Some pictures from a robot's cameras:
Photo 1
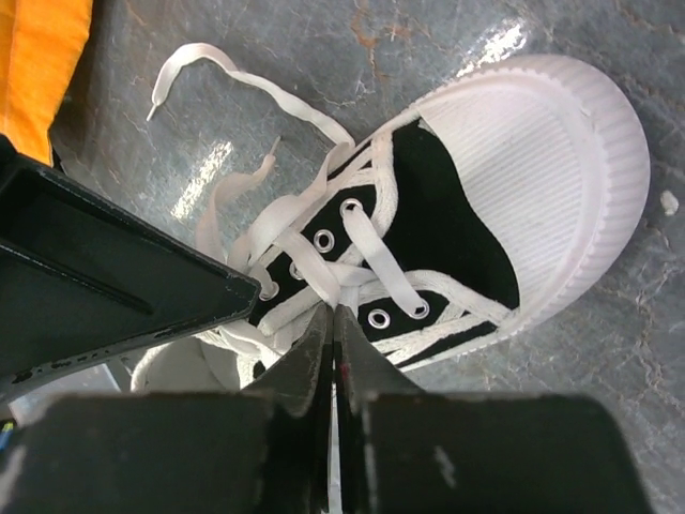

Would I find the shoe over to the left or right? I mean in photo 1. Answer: Right
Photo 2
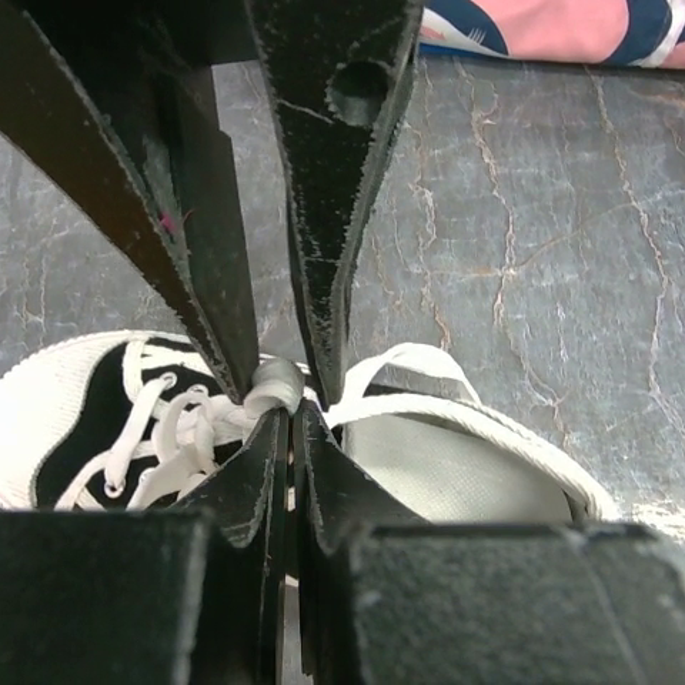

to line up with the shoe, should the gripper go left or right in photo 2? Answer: Left
